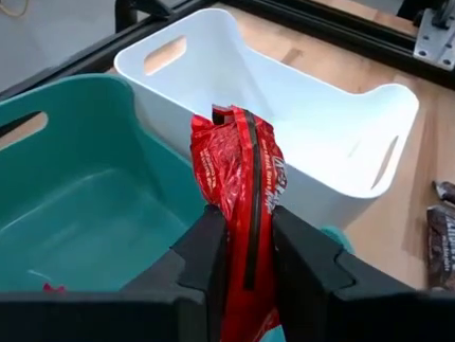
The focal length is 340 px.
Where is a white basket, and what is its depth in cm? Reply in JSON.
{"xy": [340, 128], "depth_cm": 29.9}
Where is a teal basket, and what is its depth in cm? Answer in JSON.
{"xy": [57, 213], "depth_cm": 23.4}
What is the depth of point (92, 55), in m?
0.351
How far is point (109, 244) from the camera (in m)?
0.226
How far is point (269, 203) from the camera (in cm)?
9.8
